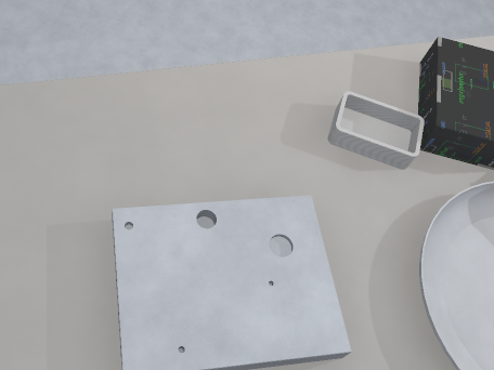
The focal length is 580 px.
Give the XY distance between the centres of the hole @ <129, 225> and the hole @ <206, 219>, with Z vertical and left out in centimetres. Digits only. 7.5
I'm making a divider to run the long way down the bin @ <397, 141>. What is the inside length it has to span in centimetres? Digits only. 8.6
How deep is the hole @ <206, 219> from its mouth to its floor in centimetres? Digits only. 1.6
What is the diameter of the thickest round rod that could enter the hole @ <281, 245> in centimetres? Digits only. 2.3
